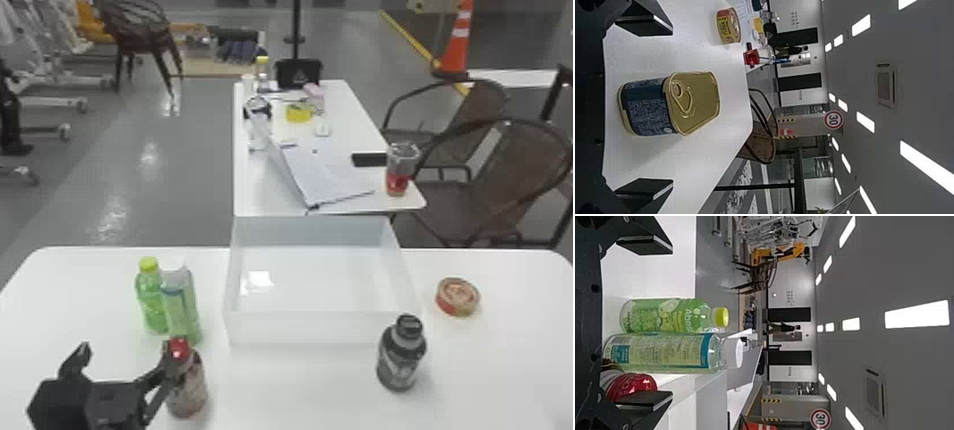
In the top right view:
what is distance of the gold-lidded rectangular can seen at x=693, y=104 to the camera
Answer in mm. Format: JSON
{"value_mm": 193}
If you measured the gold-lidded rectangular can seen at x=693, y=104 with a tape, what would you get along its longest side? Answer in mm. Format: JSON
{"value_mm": 109}
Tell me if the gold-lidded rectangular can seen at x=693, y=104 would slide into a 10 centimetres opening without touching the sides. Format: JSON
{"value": true}
